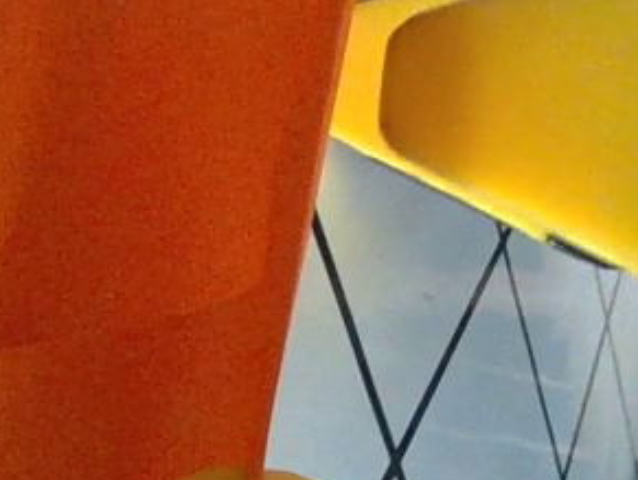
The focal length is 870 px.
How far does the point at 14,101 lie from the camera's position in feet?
0.354

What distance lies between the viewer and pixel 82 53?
0.390 ft

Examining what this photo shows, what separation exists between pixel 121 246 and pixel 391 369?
99 millimetres

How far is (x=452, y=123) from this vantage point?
94mm

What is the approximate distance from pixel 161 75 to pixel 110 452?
0.056m

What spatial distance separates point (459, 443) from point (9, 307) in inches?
6.30

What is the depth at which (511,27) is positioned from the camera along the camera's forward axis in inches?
3.51

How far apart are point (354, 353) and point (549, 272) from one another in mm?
157

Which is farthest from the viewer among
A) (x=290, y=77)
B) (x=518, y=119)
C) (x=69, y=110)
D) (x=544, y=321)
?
(x=544, y=321)

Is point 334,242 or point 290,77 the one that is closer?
point 290,77

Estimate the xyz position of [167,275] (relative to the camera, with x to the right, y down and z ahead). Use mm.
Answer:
(-23, 5, 130)

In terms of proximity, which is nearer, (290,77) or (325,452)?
(290,77)

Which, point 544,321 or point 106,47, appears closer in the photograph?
point 106,47

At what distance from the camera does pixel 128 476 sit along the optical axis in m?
0.122

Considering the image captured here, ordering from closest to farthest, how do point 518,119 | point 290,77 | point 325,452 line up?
point 518,119 → point 290,77 → point 325,452

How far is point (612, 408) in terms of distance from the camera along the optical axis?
1.319 ft

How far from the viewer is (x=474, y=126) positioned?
3.66 inches

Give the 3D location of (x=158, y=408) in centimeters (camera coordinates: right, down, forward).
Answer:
(-2.4, 2.5, 12.6)

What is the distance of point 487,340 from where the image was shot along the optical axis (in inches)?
10.44

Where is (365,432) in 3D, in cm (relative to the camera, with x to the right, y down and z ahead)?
(1.0, 4.2, 19.4)

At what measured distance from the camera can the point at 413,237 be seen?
0.223 meters

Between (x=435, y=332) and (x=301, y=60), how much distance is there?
0.105 m

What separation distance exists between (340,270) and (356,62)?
51mm
